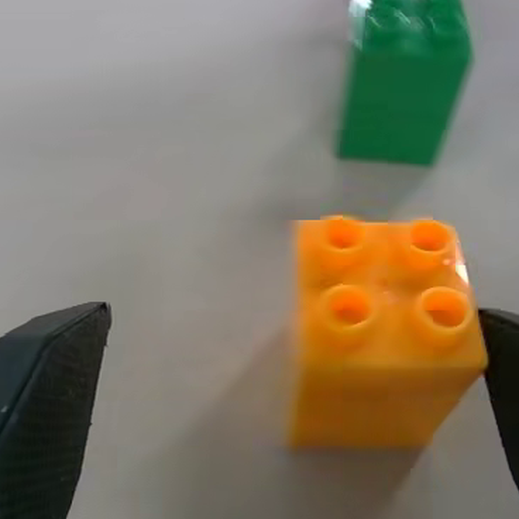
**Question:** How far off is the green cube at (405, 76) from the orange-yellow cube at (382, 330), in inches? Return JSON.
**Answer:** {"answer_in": 3.7}

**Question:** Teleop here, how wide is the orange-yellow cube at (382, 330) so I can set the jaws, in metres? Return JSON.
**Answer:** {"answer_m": 0.031}

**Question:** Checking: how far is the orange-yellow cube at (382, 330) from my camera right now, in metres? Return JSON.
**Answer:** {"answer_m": 0.098}

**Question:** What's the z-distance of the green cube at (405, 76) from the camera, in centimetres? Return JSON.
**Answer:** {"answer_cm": 16.0}

